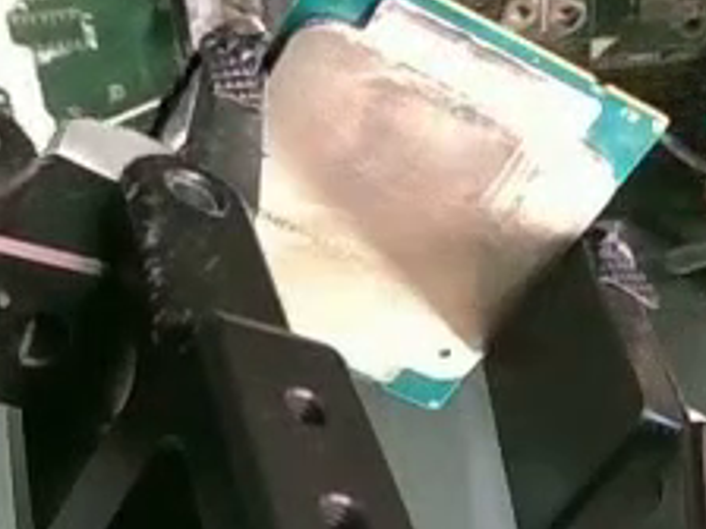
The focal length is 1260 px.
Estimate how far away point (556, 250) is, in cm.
14.5
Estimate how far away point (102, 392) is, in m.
0.11
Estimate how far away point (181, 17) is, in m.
0.32
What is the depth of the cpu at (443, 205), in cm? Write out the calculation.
Actual size ≈ 3.7 cm
Endpoints: (263, 106), (544, 262)
Size in pixels = √((544 − 263)² + (262 − 106)²) = 321 px
Distance = focal length × actual size ÷ size in pixels = 1260 × 3.7 ÷ 321 = 14.5 cm
